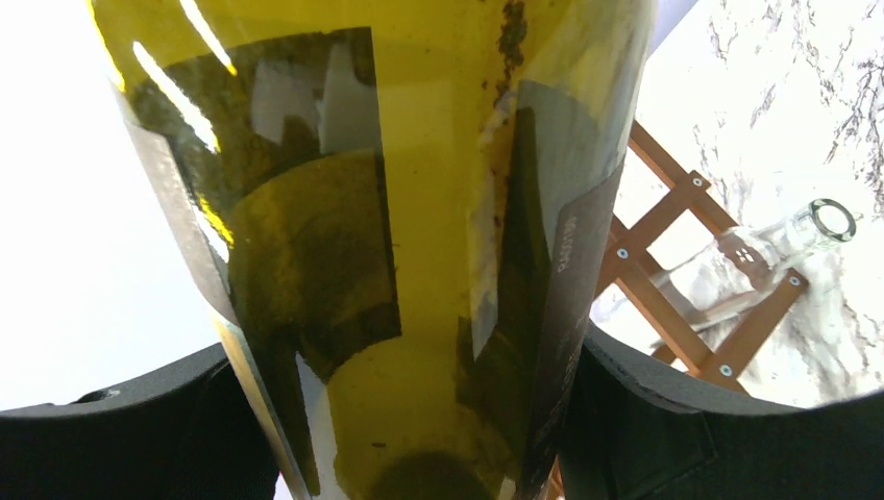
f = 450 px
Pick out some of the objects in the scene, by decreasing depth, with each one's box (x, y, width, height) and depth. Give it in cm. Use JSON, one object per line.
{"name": "clear glass bottle", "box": [652, 198, 205, 132], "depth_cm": 34.2}
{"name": "brown wooden rack", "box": [596, 122, 212, 271], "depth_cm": 32.9}

